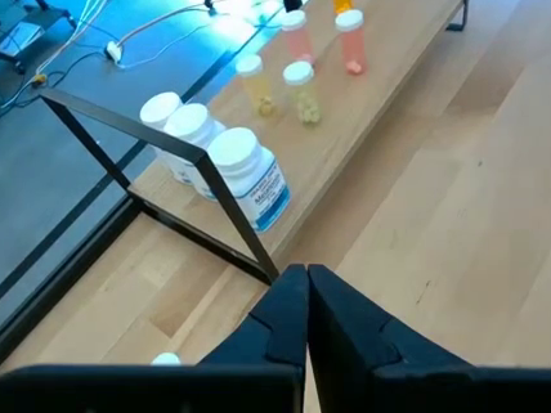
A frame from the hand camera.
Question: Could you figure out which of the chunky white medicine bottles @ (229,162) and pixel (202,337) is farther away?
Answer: Pixel (202,337), it's more distant.

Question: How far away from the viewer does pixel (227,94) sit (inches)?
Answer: Looks like 19.5 inches.

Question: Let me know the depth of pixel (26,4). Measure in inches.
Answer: It's roughly 101.7 inches from the lens.

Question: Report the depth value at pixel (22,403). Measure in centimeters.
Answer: Roughly 3.4 centimeters from the viewpoint.

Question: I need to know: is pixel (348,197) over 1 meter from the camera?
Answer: no

